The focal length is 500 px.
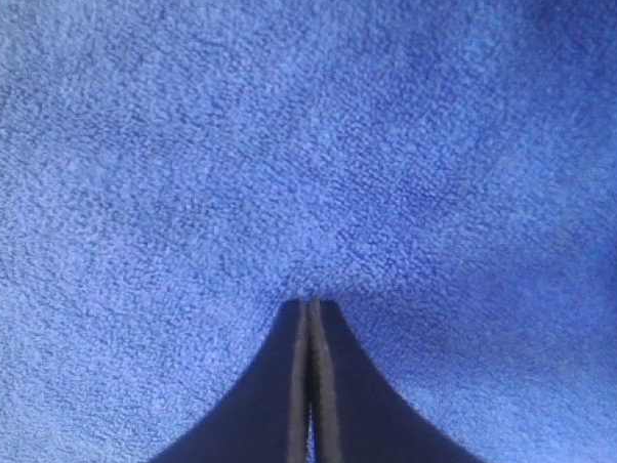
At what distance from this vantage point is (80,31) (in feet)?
0.34

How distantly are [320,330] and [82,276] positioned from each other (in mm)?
63

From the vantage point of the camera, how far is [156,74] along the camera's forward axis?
10.6 centimetres

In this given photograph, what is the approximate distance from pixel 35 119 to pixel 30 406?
0.258 ft

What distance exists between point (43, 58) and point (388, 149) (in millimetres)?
77

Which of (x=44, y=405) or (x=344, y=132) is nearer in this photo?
(x=344, y=132)

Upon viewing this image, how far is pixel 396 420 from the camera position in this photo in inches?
2.84

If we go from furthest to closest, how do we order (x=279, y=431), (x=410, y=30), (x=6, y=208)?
(x=6, y=208)
(x=410, y=30)
(x=279, y=431)

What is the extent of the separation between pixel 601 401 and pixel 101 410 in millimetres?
124

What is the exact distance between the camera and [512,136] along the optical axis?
0.339ft

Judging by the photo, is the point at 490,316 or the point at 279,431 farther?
the point at 490,316

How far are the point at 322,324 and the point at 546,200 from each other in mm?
54

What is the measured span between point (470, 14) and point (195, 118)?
2.35 inches

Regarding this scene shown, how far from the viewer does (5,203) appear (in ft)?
0.39

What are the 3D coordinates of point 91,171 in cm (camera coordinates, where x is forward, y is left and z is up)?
(11.5, 4.9, 1.4)

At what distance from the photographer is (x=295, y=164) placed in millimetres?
110

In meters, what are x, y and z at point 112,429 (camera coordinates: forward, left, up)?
(0.139, 0.053, -0.053)

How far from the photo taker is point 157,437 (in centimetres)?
13.9

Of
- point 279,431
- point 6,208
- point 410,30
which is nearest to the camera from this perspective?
point 279,431

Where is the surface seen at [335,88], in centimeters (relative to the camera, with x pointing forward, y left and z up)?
(10.3, -0.6, 3.0)

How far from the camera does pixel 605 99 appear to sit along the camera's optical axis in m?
0.10

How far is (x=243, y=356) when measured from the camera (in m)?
0.13

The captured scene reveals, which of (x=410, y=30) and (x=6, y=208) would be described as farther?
(x=6, y=208)
